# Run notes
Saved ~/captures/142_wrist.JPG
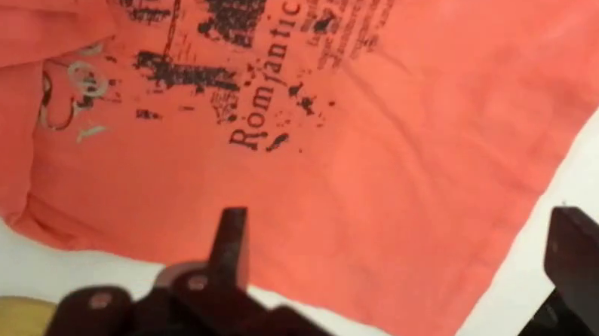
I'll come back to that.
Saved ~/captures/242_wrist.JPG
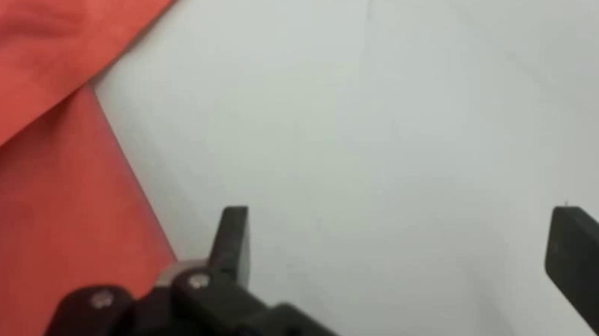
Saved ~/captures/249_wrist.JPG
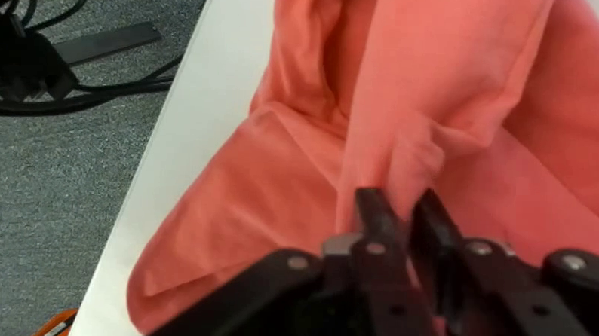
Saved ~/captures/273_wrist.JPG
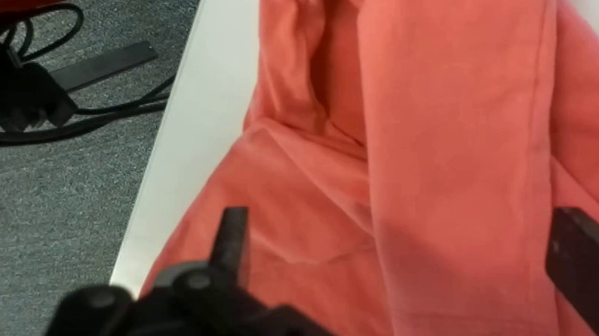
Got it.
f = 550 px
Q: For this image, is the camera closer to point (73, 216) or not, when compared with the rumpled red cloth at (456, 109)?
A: No.
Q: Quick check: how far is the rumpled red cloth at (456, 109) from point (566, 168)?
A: ~5.2 cm.
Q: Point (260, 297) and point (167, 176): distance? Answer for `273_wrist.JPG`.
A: ~8.9 cm.
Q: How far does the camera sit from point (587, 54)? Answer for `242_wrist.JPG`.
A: ~28.2 cm.
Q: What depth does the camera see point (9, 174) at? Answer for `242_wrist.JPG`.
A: ~30.4 cm.
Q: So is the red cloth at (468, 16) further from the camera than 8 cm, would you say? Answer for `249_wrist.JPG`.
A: Yes.
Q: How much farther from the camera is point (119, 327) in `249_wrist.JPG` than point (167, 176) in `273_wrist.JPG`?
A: 6.9 cm.
